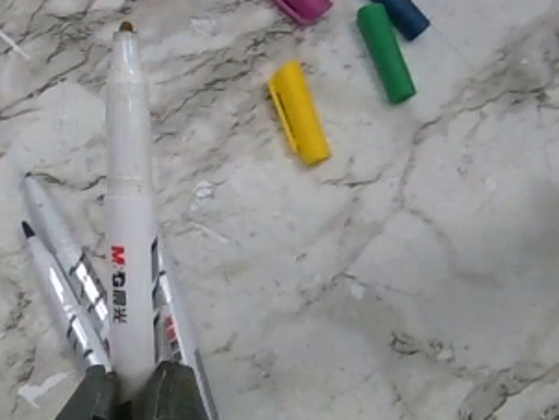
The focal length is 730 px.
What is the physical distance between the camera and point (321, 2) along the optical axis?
0.31 meters

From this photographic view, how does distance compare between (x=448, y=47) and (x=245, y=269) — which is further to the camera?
(x=448, y=47)

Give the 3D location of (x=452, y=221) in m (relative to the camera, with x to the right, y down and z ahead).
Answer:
(0.072, 0.006, 0.320)

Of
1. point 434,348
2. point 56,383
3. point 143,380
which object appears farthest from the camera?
point 434,348

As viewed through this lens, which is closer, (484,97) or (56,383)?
(56,383)

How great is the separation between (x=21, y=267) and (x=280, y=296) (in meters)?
0.10

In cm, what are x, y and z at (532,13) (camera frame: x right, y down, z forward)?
(11.4, -8.9, 36.5)

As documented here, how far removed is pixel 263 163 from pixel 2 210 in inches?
4.06

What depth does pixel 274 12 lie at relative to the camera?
31.4cm

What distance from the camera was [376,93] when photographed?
1.058 ft

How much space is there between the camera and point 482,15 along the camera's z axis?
0.35 m

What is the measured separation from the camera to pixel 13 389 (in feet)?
0.78

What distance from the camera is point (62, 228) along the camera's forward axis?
24.8cm

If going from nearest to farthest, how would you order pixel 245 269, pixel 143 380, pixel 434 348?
pixel 143 380
pixel 245 269
pixel 434 348

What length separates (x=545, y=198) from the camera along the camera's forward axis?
1.118ft

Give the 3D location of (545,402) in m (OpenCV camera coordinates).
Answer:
(0.110, 0.081, 0.314)

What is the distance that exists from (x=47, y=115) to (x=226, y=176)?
0.07 m

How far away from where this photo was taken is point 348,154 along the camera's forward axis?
310 mm

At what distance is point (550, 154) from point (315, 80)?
11.5cm

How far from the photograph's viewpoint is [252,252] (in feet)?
0.93

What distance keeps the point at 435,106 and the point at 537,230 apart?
7.0 cm

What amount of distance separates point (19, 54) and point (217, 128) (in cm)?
8.0
